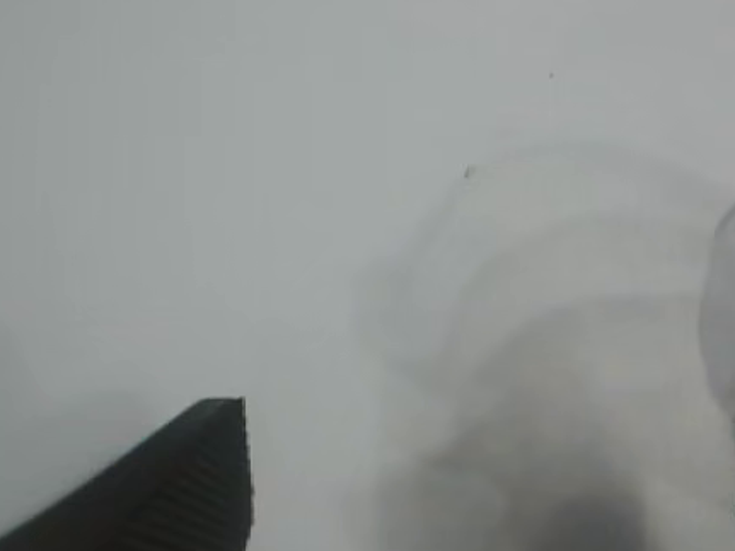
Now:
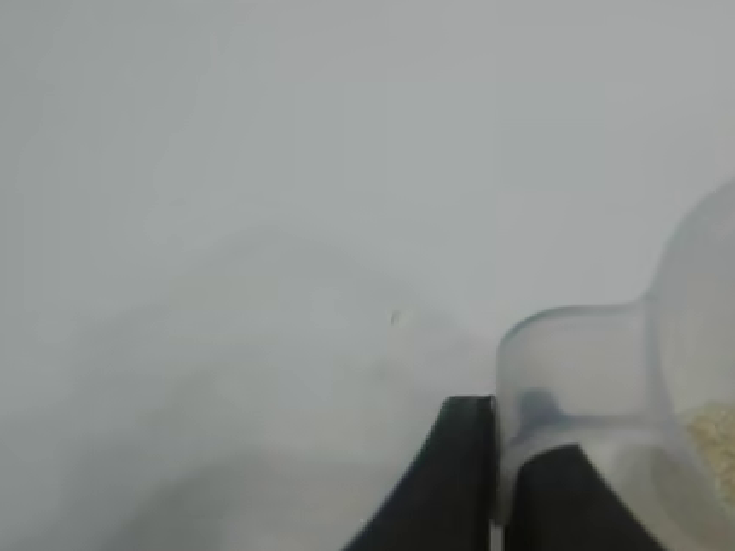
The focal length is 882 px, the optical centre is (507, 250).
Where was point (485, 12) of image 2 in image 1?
out of view
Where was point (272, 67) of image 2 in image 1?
out of view
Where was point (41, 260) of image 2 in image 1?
[111, 154]
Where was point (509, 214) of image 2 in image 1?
[563, 20]
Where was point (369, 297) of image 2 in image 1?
[432, 128]
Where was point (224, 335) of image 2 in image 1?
[295, 190]
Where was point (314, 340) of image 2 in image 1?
[384, 178]
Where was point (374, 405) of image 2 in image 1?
[454, 228]
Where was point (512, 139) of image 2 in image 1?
out of view
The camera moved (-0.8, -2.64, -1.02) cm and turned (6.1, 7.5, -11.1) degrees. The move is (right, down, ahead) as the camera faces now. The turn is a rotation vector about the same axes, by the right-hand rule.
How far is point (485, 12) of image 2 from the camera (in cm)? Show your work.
Match in image 1: out of view, so can't triangulate
Depth by eye ~ 34.4 cm
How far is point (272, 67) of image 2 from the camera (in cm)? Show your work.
Match in image 1: out of view, so can't triangulate
Depth by eye ~ 29.9 cm
